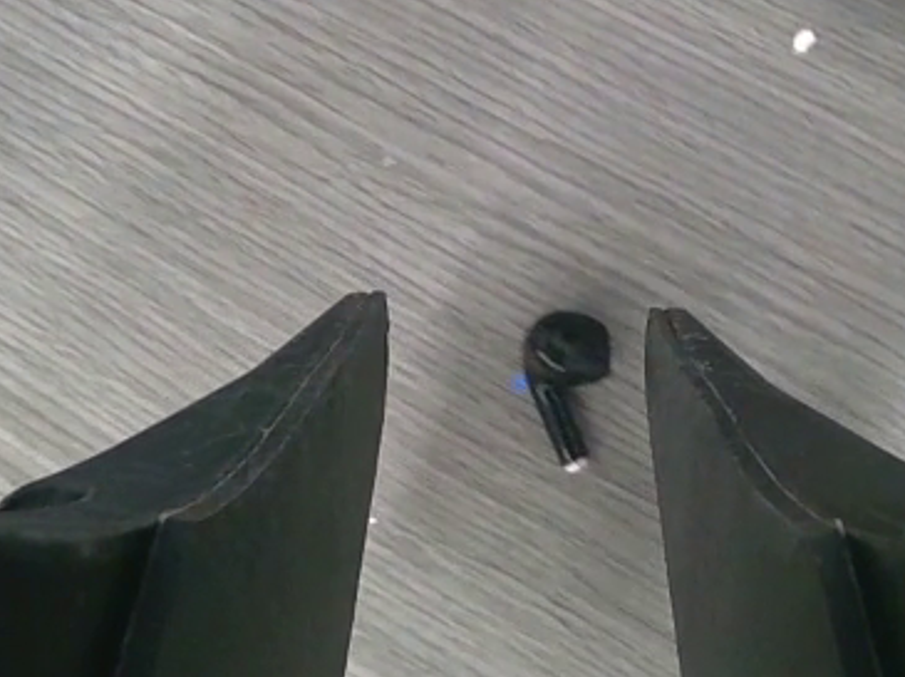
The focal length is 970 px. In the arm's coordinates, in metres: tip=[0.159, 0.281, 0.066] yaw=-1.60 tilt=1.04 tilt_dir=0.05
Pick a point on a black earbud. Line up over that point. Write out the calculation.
Black earbud: at (566, 355)
Going straight down, the gripper lands at: (545, 346)
Offset right in the image ~ 0.004 m
Offset up in the image ~ -0.002 m
Image right, in the arm's axes = (cos(yaw), sin(yaw)) = (cos(-1.60), sin(-1.60)) = (-0.029, -1.000)
Image up, in the arm's axes = (-sin(yaw), cos(yaw)) = (1.000, -0.029)
Move = offset right * image right + offset up * image up = 0.004 * (-0.029, -1.000) + (-0.002) * (1.000, -0.029) = (-0.002, -0.004) m
Goal = tip + move = (0.159, 0.281) + (-0.002, -0.004) = (0.157, 0.277) m
Distance to move = sqrt((-0.002)**2 + (-0.004)**2) = 0.004 m
Lined up to begin with (within 0.02 m)? 0.004 < 0.02, so yes
